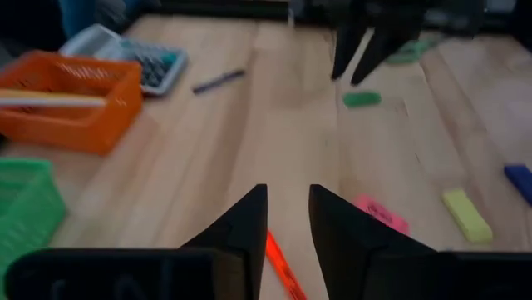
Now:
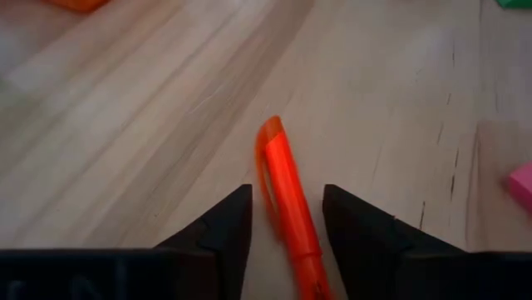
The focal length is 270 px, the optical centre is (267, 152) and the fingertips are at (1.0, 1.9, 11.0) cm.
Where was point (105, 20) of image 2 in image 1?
[120, 156]
